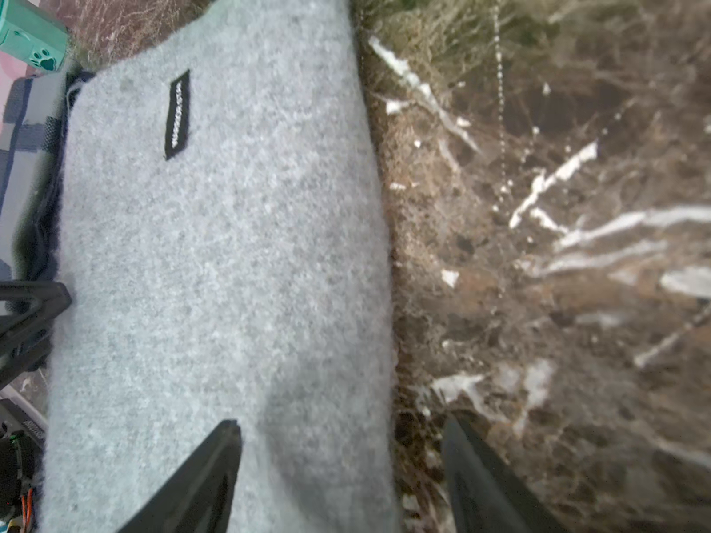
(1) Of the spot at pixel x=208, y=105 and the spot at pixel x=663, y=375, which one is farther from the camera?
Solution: The spot at pixel x=208, y=105
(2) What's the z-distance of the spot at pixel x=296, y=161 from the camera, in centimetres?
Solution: ~11.8 cm
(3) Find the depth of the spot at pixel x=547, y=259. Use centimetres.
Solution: ~11.8 cm
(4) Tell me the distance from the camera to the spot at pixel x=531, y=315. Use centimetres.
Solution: ~11.8 cm
